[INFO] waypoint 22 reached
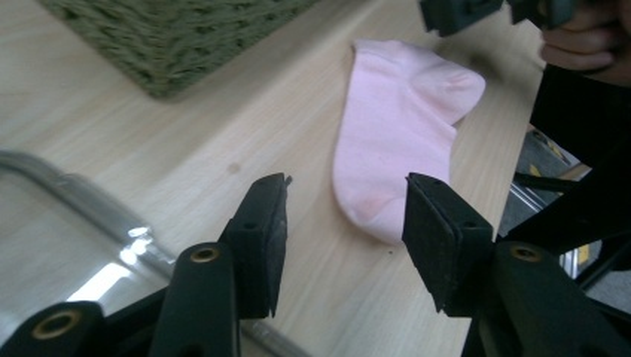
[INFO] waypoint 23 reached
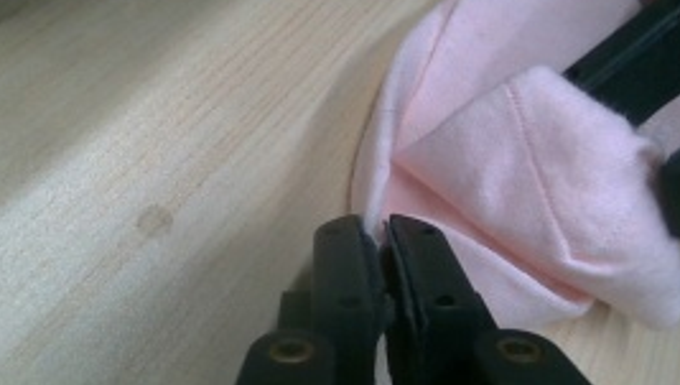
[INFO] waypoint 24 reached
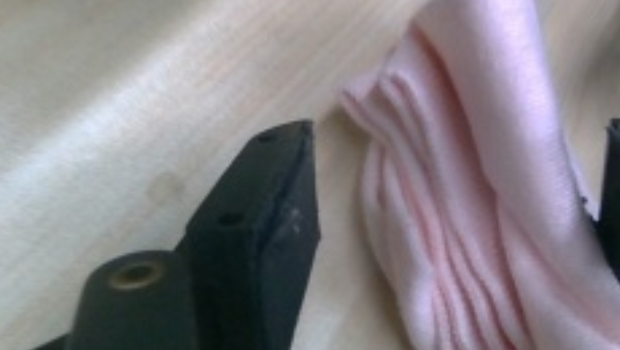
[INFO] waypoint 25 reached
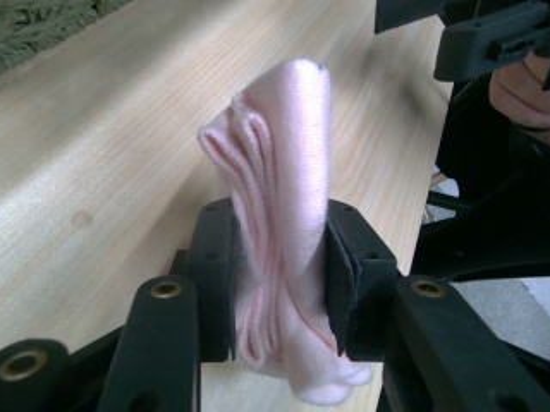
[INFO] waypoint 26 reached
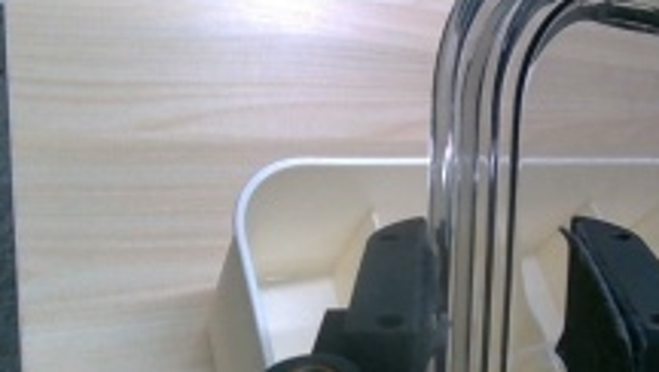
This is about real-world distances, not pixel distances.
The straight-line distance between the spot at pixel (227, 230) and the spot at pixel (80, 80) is 8.6 centimetres.
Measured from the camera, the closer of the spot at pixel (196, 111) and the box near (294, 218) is the box near (294, 218).
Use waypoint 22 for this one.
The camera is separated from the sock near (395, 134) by 21.0 centimetres.
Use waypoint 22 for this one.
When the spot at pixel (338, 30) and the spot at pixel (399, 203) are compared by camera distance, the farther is the spot at pixel (338, 30).
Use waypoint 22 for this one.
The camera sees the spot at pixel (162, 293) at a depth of 7.0 centimetres.
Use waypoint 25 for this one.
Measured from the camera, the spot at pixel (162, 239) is 12.6 centimetres away.
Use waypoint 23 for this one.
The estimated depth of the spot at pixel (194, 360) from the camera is 9.1 centimetres.
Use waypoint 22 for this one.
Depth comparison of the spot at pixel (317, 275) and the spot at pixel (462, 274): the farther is the spot at pixel (317, 275).
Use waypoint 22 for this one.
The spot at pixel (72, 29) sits 15.7 centimetres from the camera.
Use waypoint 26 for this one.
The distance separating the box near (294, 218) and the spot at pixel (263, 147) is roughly 8.0 centimetres.
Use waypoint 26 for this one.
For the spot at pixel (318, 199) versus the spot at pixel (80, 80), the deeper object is the spot at pixel (80, 80).
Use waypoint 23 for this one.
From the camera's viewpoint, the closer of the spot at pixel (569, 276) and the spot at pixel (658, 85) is the spot at pixel (569, 276).
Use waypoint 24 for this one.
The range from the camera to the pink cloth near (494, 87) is 8.4 centimetres.
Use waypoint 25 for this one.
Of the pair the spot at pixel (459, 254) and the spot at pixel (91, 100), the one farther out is the spot at pixel (459, 254).
